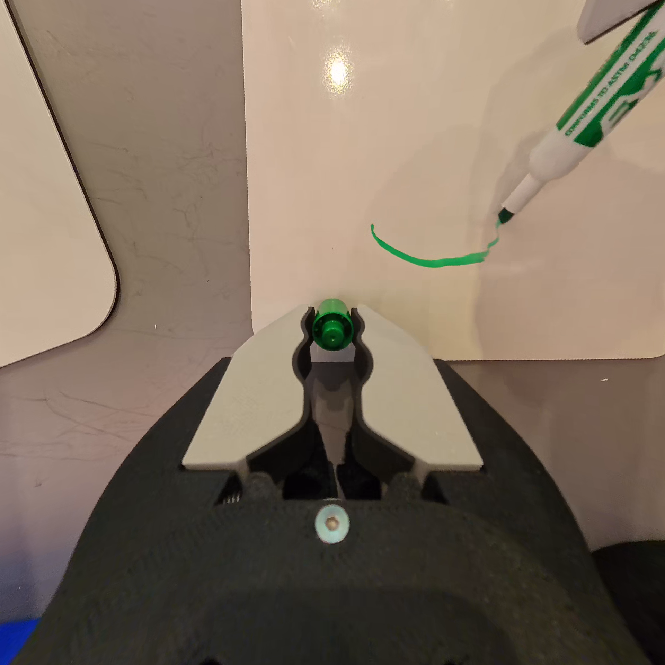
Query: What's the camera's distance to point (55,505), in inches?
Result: 6.1 in
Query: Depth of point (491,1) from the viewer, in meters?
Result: 0.136 m
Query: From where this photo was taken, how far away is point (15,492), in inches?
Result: 6.1 in
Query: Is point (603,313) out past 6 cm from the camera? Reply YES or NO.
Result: YES
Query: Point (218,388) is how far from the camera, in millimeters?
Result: 81 mm
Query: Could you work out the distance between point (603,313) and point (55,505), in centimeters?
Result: 31.4 cm
